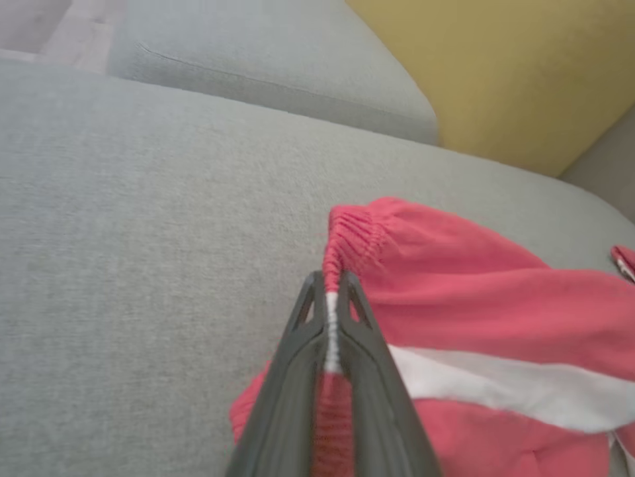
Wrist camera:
- closest to lens, pixel (208, 169) or pixel (359, 142): Pixel (208, 169).
- closest to lens, pixel (61, 196) or pixel (294, 161): Pixel (61, 196).
- pixel (18, 224) distance to camera: 6.4 in.
- distance camera to pixel (397, 321): 5.6 in.
- pixel (598, 370) depth (from camera): 6.2 in.
